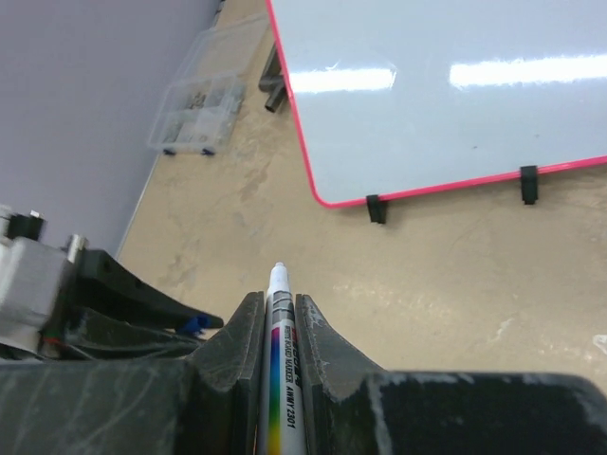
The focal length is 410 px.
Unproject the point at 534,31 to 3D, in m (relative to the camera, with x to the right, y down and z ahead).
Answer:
(0.190, -0.162, 0.347)

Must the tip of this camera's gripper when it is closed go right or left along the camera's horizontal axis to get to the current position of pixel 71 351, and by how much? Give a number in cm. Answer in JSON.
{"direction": "left", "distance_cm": 13.3}

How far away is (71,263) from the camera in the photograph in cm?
25.5

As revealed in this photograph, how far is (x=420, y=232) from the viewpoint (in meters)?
0.447

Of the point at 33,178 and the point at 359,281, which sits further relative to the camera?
the point at 33,178

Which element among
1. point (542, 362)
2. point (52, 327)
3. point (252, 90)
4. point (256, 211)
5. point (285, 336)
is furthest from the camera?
point (252, 90)

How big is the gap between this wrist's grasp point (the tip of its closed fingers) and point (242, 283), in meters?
0.436

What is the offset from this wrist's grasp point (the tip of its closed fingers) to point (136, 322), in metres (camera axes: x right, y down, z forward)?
(-0.115, 0.042, 0.148)

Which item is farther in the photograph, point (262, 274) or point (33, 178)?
point (33, 178)

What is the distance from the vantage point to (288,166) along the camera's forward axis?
592 mm

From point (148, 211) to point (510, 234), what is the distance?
617 millimetres

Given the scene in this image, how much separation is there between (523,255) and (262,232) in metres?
0.327

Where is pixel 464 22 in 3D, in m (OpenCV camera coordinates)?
(0.142, -0.182, 0.371)

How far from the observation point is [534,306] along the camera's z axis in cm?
36.6

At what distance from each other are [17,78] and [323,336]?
781 millimetres

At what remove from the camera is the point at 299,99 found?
47.7 cm

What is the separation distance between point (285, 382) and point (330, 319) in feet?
1.272

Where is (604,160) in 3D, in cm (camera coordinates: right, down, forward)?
(24.5, -5.4, 34.3)

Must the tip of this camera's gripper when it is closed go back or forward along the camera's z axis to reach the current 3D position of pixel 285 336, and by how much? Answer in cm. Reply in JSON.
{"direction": "back", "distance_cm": 3.5}

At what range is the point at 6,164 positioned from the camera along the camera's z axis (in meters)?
0.666

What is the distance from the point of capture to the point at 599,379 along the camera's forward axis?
325mm

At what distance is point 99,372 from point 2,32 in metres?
0.816

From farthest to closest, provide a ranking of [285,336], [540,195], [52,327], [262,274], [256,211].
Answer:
[256,211], [262,274], [540,195], [52,327], [285,336]

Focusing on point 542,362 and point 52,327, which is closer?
point 52,327

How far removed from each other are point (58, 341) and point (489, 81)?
0.394m

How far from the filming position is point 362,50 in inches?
16.69

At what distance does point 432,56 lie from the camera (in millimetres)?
392
